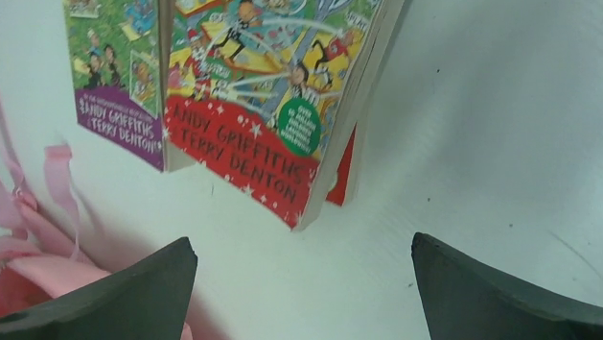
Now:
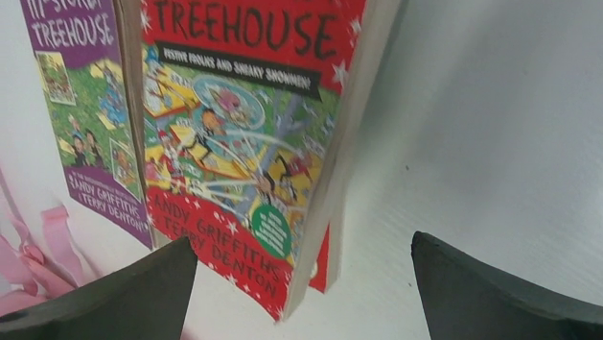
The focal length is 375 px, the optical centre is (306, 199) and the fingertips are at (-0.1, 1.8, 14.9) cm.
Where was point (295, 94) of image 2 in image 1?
out of view
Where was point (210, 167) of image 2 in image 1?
[240, 64]
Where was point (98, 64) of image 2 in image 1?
out of view
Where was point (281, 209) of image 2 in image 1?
[312, 100]
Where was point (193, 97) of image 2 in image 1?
out of view
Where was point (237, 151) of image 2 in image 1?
[271, 42]
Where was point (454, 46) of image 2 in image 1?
out of view
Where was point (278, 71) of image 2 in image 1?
out of view
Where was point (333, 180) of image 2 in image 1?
[371, 59]
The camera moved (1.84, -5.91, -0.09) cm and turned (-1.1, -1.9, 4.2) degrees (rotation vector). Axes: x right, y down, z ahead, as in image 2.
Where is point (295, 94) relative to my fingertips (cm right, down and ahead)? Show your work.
Same point in image 1: out of view, so can't triangulate
Depth ≈ 15.8 cm
Right of the camera = (x − centre x) × depth ÷ focal length = (295 − 306) × 15.8 ÷ 375 = -0.5 cm
Down from the camera = (y − centre y) × depth ÷ focal length = (94 − 199) × 15.8 ÷ 375 = -4.4 cm
Offset = (right, down, depth) − fingertips = (-0.5, -4.4, 15.8) − (-0.1, 1.8, 14.9) = (-0.4, -6.2, 0.9) cm
If I closed now, would that point be between the fingertips? no
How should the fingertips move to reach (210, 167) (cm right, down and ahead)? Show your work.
Same point in image 1: (240, 64)
Lens distortion: small
With the camera's turn undone = (240, 64) rotated by (1.1, 1.9, -4.2) degrees = (242, 61)
Disparity in y = 61 − 167 = -106 px
Pixels from centre = 61 − 199 = -138 px
Depth = (focal length × move down − pixels from centre × move ahead) ÷ disparity = (375 × (-5.91) − (-138) × (-0.09)) ÷ (-106) = (-2216.25 − 12.42) ÷ (-106) = -2228.67 ÷ (-106) = 21.0 cm
Right of the camera = (x − centre x) × depth ÷ focal length = (210 − 306) × 21.0 ÷ 375 = -5.4 cm
Down from the camera = (y − centre y) × depth ÷ focal length = (167 − 199) × 21.0 ÷ 375 = -1.8 cm
Offset = (right, down, depth) − fingertips = (-5.4, -1.8, 21.0) − (-0.1, 1.8, 14.9) = (-5.3, -3.6, 6.1) cm
If I closed now, would that point be between the fingertips? no
